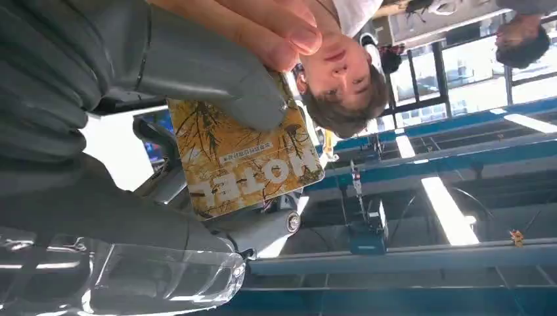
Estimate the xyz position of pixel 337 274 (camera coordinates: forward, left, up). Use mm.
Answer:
(2481, -515, -1003)

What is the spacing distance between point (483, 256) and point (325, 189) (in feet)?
6.984

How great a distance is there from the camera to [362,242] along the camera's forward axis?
204.1 cm

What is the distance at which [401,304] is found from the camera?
1.836 m

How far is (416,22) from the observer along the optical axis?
2.303 metres

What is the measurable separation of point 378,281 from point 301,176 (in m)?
2.528

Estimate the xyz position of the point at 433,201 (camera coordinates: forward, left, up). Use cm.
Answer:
(277.6, -151.3, -40.2)

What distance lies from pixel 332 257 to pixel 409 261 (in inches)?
23.44

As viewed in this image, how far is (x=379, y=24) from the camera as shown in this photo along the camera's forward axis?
233.7 centimetres

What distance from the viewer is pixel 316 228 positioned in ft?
11.432

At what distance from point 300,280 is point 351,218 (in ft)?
2.698

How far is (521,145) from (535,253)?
1963mm

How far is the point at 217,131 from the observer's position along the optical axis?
4.70 inches

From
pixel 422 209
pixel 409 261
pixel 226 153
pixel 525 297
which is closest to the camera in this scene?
pixel 226 153

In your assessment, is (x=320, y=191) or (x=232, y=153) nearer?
(x=232, y=153)

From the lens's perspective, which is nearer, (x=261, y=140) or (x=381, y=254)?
(x=261, y=140)

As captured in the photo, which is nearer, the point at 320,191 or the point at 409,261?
the point at 409,261

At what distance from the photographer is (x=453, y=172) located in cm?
361.7

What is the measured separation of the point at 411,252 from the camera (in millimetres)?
2135

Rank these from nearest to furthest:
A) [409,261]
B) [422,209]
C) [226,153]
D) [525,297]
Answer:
[226,153]
[525,297]
[409,261]
[422,209]

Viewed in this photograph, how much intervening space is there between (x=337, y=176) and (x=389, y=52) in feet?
6.009

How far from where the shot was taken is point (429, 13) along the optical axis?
7.372 feet

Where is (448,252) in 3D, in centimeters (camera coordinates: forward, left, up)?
(202.6, -121.7, -66.3)
